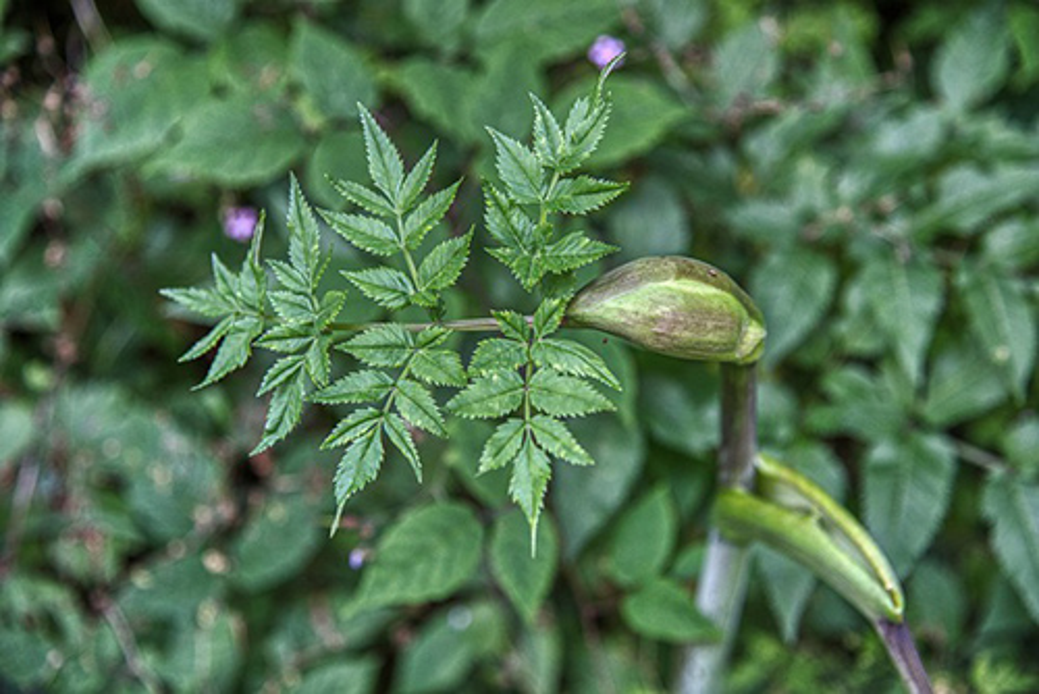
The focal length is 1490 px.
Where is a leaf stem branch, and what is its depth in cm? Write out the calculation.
Position in the image: (427, 325)
Endpoints: (327, 329), (533, 323)
Span in the image = √((533 − 327)² + (329 − 323)²) = 206 px
Physical span ≈ 6.0 cm
Depth = focal length × physical span ÷ span in the image = 1490 × 6.0 ÷ 206 = 43.4 cm
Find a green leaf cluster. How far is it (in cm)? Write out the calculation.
Position in the image: (533, 399)
Endpoints: (533, 545), (545, 300)
Span in the image = √((545 − 533)² + (545 − 300)²) = 245 px
Physical span ≈ 7.1 cm
Depth = focal length × physical span ÷ span in the image = 1490 × 7.1 ÷ 245 = 43.2 cm
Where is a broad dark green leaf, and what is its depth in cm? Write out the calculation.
Position in the image: (233, 142)
Endpoints: (152, 158), (298, 131)
Span in the image = √((298 − 152)² + (158 − 131)²) = 148 px
Physical span ≈ 6.8 cm
Depth = focal length × physical span ÷ span in the image = 1490 × 6.8 ÷ 148 = 68.5 cm
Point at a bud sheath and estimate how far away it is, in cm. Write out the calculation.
Position in the image: (674, 310)
Endpoints: (578, 291), (763, 327)
Span in the image = √((763 − 578)² + (327 − 291)²) = 188 px
Physical span ≈ 5.6 cm
Depth = focal length × physical span ÷ span in the image = 1490 × 5.6 ÷ 188 = 44.4 cm
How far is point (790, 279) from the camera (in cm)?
67.4
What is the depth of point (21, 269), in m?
0.77
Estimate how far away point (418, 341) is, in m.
0.44
